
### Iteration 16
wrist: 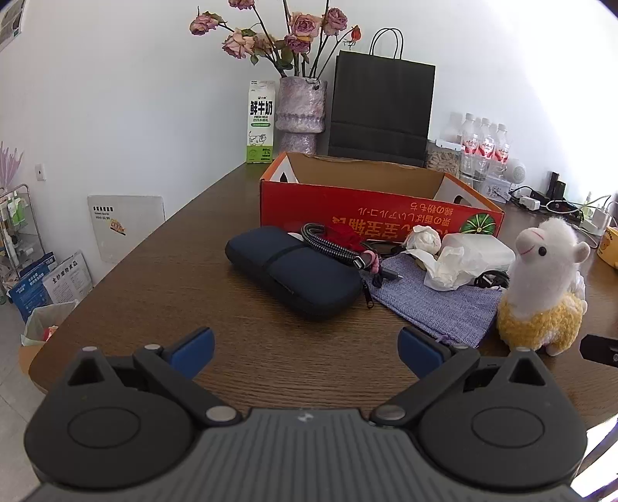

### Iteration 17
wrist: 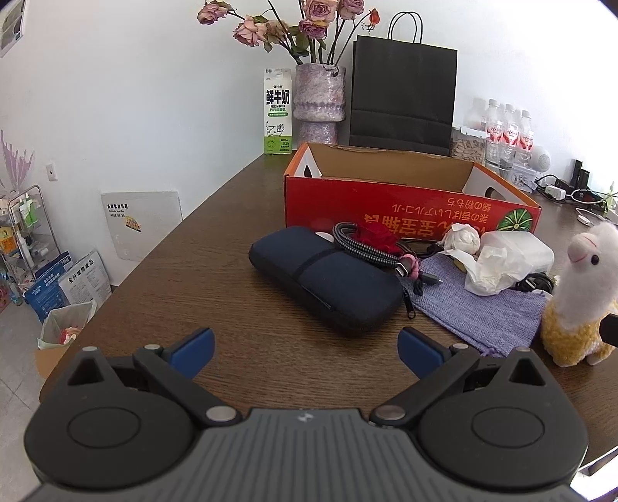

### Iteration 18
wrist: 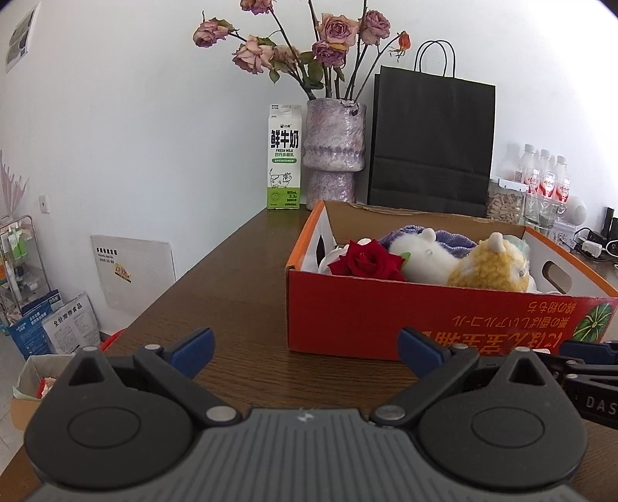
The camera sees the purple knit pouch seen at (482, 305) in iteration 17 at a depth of 233 mm.
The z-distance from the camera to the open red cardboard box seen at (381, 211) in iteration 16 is 346 mm.
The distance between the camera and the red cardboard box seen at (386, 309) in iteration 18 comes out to 185 mm.
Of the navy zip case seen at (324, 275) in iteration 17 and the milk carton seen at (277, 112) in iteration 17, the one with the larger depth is the milk carton.
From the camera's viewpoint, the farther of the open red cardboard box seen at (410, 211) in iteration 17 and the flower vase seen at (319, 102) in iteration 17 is the flower vase.
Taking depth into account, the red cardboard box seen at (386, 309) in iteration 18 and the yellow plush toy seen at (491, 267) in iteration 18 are 84 mm apart.
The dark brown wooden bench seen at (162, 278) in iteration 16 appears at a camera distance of 275 mm.
